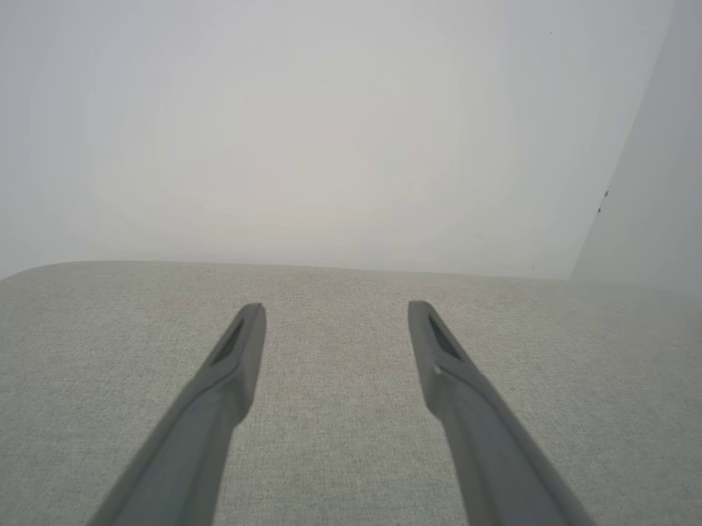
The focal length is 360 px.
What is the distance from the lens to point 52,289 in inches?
16.19

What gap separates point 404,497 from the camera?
22.8cm

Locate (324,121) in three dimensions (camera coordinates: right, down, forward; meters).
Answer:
(-0.044, -0.235, 0.591)

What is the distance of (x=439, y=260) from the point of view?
74.3cm

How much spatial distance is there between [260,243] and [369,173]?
236 mm

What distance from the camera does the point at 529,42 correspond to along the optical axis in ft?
1.938

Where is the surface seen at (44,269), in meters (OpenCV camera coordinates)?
(-0.418, 0.010, 0.472)

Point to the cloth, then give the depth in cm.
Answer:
[336,310], 40.0 cm

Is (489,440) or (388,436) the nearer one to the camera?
(489,440)

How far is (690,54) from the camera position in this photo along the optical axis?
61.4 centimetres

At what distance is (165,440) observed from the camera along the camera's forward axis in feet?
0.204

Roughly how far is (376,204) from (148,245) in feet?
1.363

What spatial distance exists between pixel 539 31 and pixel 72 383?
78.4 centimetres

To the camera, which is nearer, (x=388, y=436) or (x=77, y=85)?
(x=388, y=436)

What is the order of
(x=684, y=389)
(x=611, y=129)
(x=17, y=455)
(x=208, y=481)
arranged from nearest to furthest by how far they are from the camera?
(x=208, y=481) < (x=17, y=455) < (x=684, y=389) < (x=611, y=129)

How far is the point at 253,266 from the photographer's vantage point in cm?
50.6

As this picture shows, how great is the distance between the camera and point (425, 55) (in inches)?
22.58

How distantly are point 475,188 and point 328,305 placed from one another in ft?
1.402
